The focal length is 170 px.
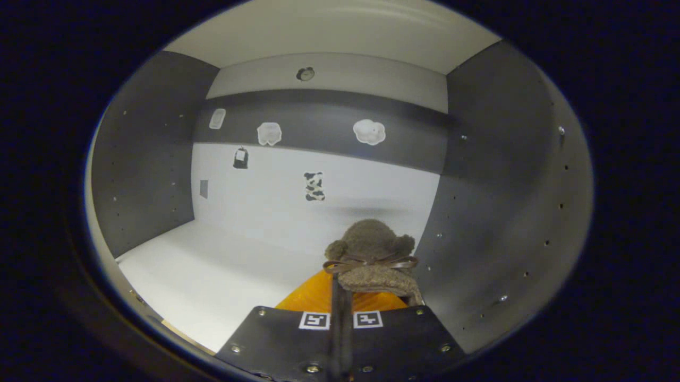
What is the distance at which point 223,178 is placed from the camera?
261mm

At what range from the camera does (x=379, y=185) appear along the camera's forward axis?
0.247 m

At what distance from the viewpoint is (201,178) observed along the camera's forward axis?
26.4cm

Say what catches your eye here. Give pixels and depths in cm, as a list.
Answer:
- panda sticker [314,186]: 25.4 cm

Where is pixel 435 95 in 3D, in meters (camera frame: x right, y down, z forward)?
(0.159, -0.189, 0.206)

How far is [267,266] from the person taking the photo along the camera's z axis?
0.242 m

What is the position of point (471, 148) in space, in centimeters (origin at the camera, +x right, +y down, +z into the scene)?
(16.3, -6.7, 16.0)

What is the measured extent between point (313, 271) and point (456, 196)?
0.828ft

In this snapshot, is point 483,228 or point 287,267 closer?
point 483,228

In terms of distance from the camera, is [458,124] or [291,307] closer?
[291,307]

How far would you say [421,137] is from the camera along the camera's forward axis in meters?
0.225

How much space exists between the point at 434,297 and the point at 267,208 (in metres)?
0.300

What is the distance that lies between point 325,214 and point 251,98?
0.875 ft

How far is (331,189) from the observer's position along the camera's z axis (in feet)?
0.830

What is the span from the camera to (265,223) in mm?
275

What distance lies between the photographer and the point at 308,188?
255 mm

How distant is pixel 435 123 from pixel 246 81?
347 millimetres

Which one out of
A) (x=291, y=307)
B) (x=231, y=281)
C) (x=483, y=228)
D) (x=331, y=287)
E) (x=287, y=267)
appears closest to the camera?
(x=291, y=307)
